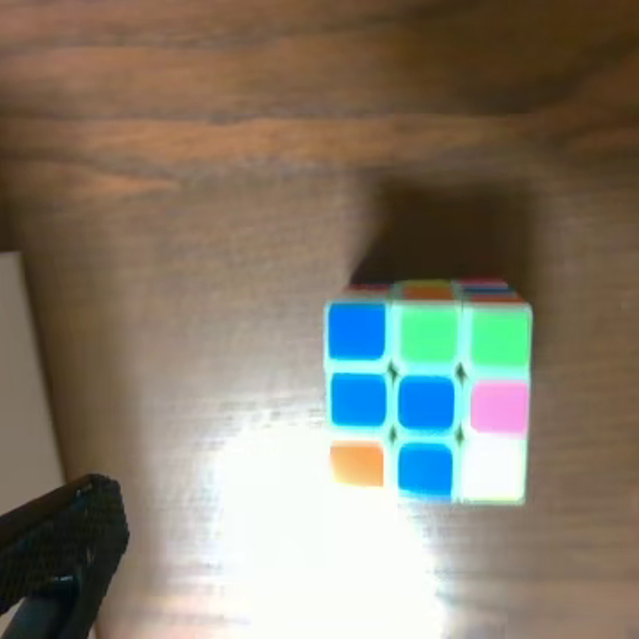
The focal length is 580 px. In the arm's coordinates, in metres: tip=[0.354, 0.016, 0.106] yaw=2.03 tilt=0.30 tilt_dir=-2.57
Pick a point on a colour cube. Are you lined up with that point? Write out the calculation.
Colour cube: pixel (426, 339)
Spot straight below the gripper: (397, 416)
Error right in the picture ≈ 0.008 m
Error up in the picture ≈ 0.022 m
Picture right, in the arm's axes = (cos(yaw), sin(yaw)) = (cos(2.03), sin(2.03)) = (-0.443, 0.896)
Picture up, in the arm's axes = (-sin(yaw), cos(yaw)) = (-0.896, -0.443)
Move = error right · picture right + error up · picture up = 0.008 · (-0.443, 0.896) + 0.022 · (-0.896, -0.443) = (-0.023, -0.003) m
Target = tip + move = (0.354, 0.016) + (-0.023, -0.003) = (0.331, 0.013) m
Length of the move = √((-0.023)² + (-0.003)²) = 0.023 m
Lined up (within 0.02 m)? 0.023 ≥ 0.02, so no
